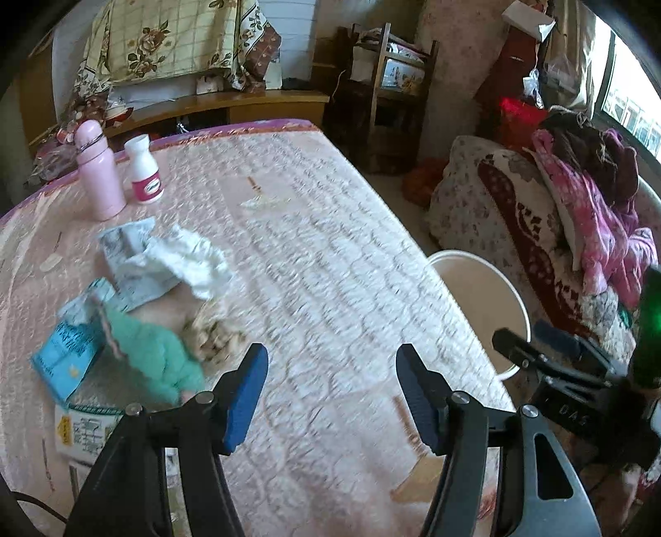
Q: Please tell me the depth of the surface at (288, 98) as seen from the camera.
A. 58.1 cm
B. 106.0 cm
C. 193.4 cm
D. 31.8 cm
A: B.
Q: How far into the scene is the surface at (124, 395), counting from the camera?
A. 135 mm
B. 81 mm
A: A.
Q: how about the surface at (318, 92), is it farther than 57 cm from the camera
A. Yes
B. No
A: A.
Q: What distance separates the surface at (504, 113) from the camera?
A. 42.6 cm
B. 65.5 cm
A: B.
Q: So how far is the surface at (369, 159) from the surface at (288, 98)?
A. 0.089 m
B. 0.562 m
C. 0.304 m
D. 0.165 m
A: B.
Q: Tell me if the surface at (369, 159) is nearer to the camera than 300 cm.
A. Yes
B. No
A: A.
